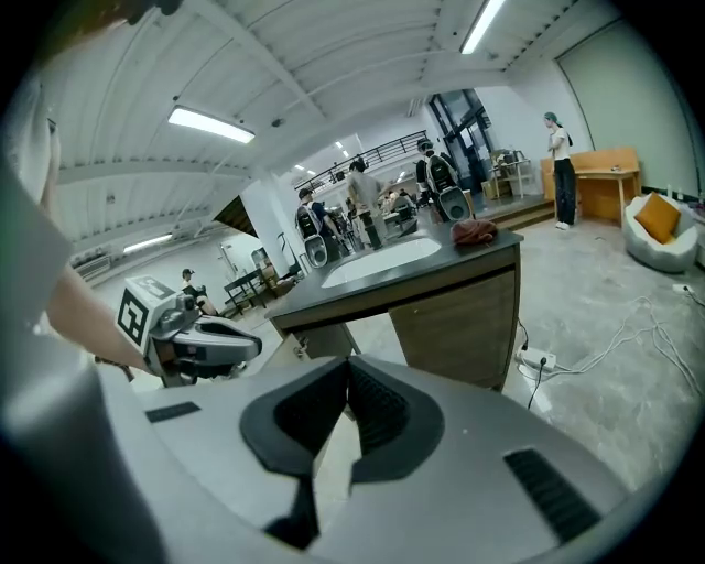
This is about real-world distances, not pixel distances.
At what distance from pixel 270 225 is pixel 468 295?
3840 mm

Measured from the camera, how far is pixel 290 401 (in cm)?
5.8

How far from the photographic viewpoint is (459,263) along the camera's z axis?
35.2cm

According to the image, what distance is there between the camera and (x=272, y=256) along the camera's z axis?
364.5 centimetres

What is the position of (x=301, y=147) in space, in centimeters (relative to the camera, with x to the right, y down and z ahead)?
(-99.9, -268.9, 281.6)

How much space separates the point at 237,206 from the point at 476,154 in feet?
22.594

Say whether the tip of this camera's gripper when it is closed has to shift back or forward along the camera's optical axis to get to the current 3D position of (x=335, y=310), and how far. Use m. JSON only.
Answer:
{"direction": "forward", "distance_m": 0.350}

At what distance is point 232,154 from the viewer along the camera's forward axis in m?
2.071

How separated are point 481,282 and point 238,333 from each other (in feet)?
1.706

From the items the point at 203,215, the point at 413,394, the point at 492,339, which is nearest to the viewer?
the point at 413,394

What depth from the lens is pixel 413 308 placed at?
42.3 centimetres

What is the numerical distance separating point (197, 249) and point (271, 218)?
2435 millimetres

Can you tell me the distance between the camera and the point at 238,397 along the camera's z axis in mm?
51

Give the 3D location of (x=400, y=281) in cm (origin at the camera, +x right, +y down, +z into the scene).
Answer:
(12.1, 0.6, 39.4)

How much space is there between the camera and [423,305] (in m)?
0.415

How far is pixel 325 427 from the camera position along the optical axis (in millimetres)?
78

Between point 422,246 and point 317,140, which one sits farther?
point 317,140

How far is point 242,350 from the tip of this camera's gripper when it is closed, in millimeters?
133

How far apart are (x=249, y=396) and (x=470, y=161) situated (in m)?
6.465

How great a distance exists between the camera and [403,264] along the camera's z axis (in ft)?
1.453

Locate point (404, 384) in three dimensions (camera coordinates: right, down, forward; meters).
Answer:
(0.026, 0.050, 0.069)

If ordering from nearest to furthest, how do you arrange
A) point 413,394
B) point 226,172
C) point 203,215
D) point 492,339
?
point 413,394
point 492,339
point 226,172
point 203,215

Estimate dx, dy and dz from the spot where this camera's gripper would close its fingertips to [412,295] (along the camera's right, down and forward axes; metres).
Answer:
(0.164, -0.010, 0.298)

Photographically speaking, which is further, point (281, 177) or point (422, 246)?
point (281, 177)

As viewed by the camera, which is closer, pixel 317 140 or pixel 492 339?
pixel 492 339

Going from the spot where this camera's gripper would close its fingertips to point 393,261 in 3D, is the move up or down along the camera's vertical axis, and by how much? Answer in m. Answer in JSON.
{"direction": "up", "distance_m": 0.105}

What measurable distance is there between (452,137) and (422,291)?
21.550ft
